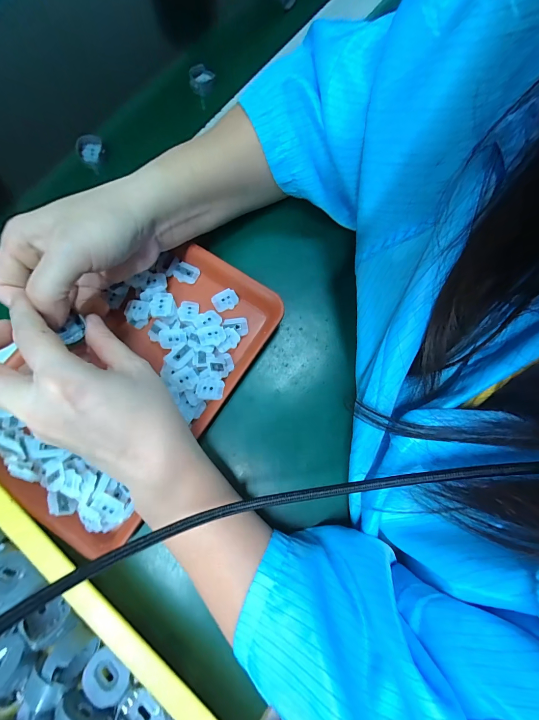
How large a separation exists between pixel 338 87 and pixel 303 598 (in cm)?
33.0

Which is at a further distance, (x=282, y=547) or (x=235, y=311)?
(x=235, y=311)

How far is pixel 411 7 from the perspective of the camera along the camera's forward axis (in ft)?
0.675

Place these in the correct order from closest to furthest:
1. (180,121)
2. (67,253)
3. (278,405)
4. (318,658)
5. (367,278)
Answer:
(318,658), (67,253), (367,278), (278,405), (180,121)

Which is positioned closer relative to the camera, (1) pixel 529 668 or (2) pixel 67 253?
(1) pixel 529 668

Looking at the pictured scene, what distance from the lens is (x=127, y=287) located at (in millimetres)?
264

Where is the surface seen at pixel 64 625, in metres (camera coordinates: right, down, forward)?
(-0.132, 0.171, 0.174)

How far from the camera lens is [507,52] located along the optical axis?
166 mm

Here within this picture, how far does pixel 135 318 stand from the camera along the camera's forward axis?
10.01 inches

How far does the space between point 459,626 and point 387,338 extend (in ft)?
0.522

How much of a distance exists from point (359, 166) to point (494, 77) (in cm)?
8.6

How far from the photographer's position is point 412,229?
200mm

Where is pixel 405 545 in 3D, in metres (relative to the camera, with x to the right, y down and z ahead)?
(0.079, 0.109, 0.168)

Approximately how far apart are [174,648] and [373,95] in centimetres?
39.8

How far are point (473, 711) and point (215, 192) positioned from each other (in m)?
0.325

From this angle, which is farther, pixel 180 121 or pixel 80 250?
pixel 180 121

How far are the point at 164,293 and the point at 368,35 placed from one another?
23.1cm

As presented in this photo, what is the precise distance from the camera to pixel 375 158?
21.6cm

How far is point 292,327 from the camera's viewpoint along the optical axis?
0.270 meters

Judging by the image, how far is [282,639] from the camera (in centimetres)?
14.3

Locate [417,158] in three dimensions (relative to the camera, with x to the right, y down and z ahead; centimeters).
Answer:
(9.0, -12.2, 19.8)

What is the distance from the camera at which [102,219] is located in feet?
0.588

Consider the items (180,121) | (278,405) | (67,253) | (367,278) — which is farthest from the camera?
(180,121)
